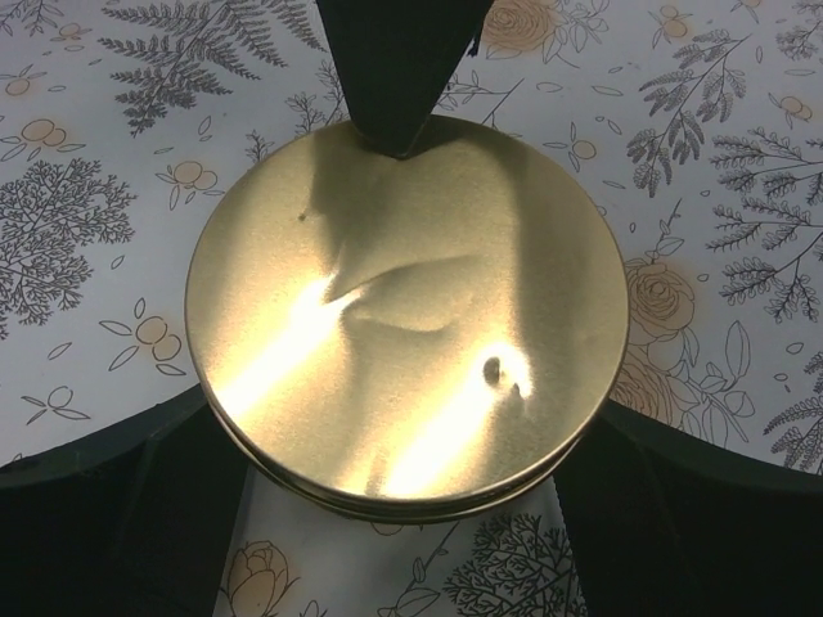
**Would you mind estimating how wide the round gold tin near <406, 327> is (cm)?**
8.0

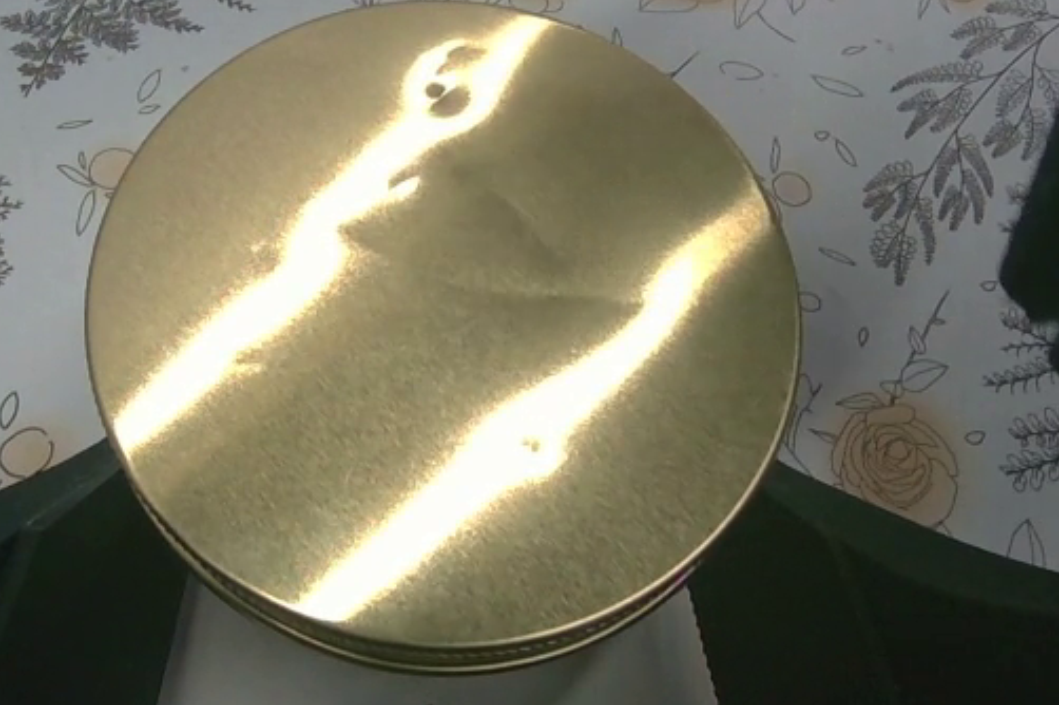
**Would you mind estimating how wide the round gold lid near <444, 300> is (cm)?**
7.8

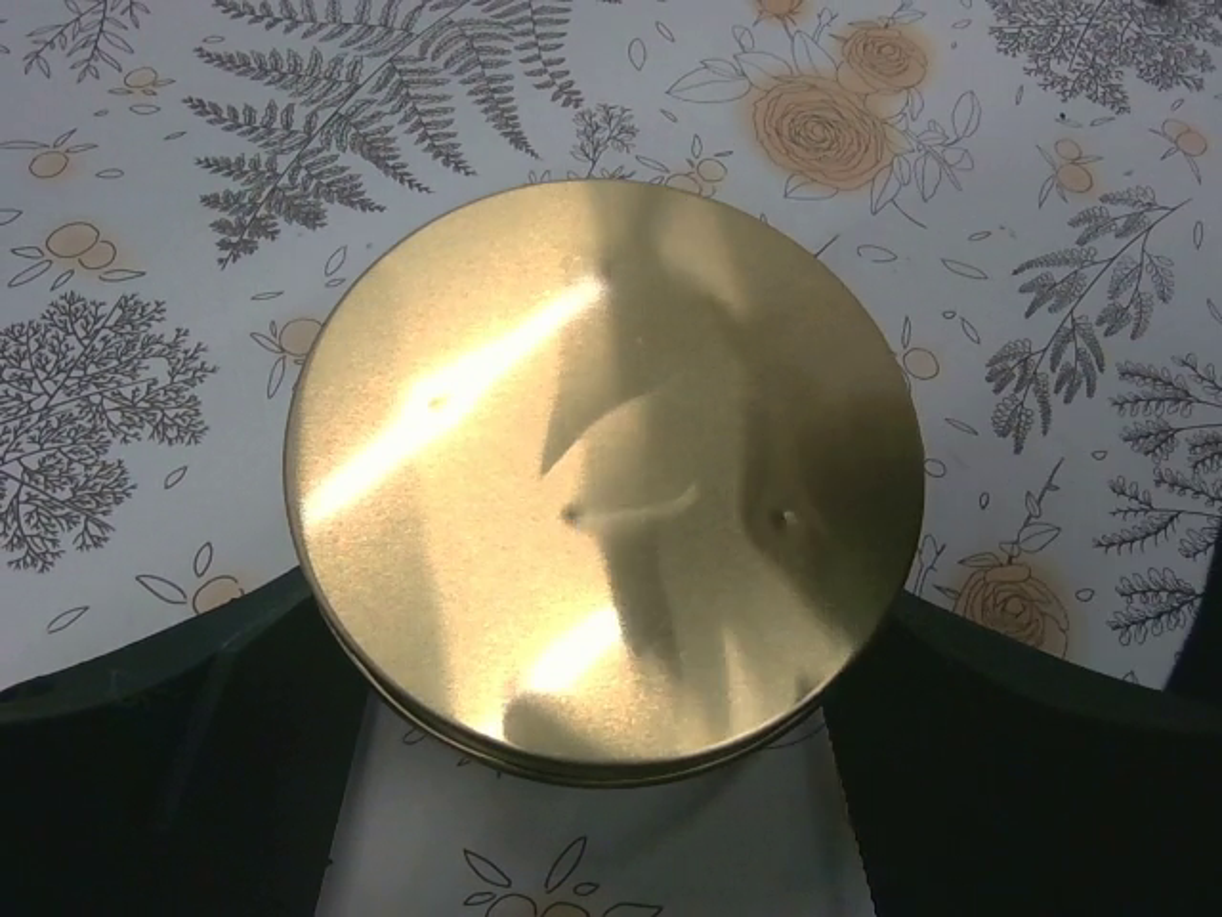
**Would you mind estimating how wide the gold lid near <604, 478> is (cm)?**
7.7

